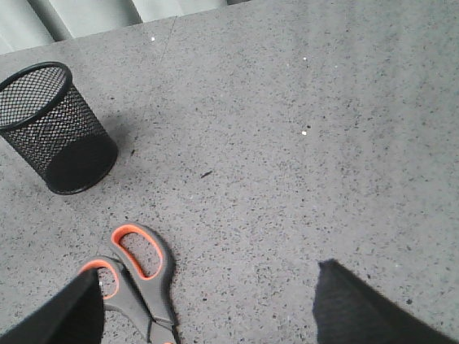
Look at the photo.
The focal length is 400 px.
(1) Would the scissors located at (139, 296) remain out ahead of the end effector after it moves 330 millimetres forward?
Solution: no
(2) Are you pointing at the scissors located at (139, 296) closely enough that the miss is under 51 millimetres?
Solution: no
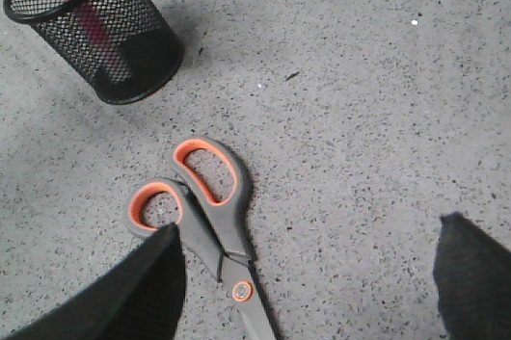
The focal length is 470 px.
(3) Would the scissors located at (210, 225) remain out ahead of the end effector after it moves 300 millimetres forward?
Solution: no
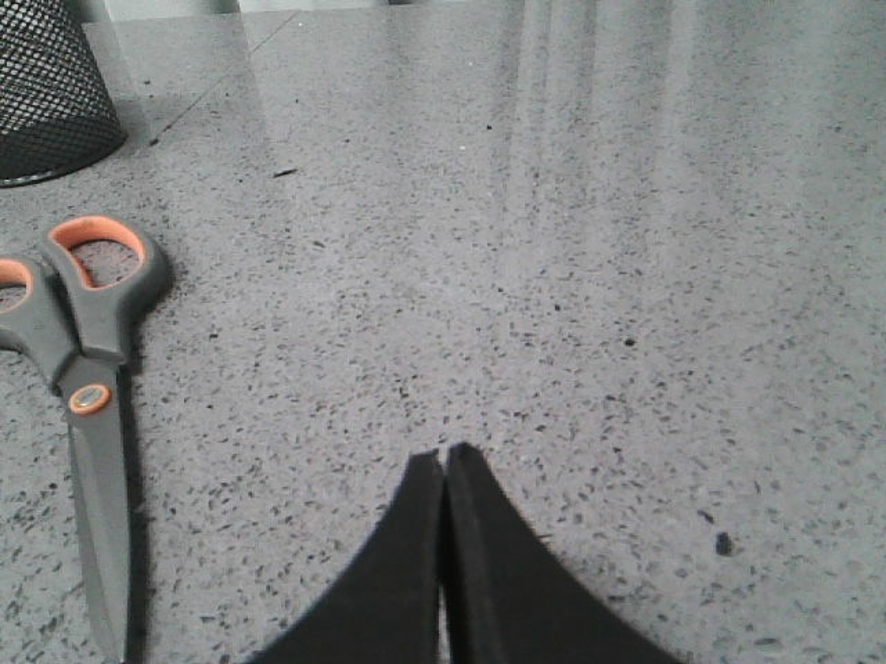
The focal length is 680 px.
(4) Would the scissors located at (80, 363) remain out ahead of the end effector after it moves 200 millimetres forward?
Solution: no
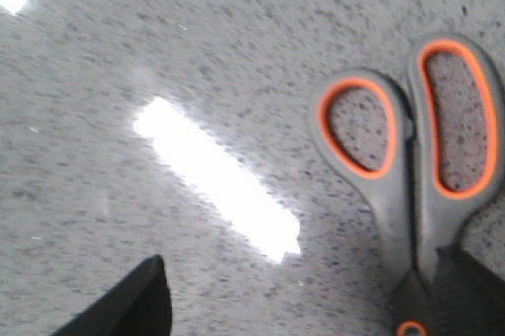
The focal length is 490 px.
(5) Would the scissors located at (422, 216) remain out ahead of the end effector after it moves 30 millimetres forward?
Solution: yes
